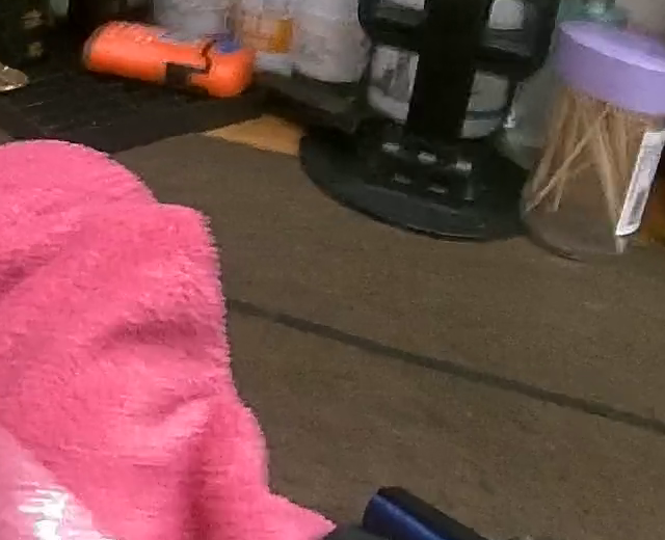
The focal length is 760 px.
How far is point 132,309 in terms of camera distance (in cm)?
10.7

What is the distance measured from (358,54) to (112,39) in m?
0.103

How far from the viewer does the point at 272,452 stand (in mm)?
170

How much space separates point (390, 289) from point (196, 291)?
4.79 inches

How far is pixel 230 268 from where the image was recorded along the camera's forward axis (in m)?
0.225

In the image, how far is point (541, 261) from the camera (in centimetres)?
25.9

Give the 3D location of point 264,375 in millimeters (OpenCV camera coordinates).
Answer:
(-17, 26, 190)

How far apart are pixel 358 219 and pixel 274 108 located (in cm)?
8.2

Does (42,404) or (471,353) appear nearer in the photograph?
(42,404)

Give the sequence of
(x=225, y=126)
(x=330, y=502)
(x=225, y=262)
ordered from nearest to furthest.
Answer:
(x=330, y=502)
(x=225, y=262)
(x=225, y=126)

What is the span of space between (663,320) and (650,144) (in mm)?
56

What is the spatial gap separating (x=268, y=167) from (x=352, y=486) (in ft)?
0.470

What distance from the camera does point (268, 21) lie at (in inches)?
13.06

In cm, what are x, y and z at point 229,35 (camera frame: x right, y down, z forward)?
(-4.5, -11.1, 35.2)

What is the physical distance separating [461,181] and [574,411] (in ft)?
0.321

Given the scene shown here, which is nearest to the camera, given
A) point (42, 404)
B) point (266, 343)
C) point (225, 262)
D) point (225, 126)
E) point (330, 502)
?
point (42, 404)

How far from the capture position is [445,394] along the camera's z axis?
0.197m

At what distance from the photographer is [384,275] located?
0.235 m

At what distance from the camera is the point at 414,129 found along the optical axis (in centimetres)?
27.0

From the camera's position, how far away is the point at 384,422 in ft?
0.605

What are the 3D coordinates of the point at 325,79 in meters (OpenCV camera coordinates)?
(-0.001, -0.081, 0.326)

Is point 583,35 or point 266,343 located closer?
point 266,343

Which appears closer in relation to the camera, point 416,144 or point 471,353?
point 471,353
